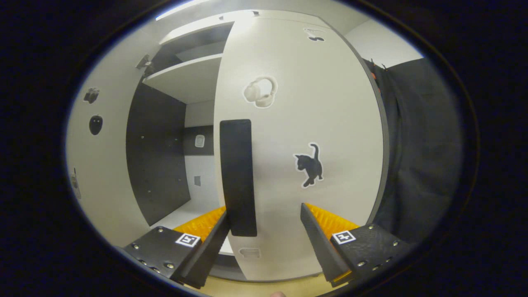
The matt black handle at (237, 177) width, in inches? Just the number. 1.1
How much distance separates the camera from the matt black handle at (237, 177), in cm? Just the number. 11.7
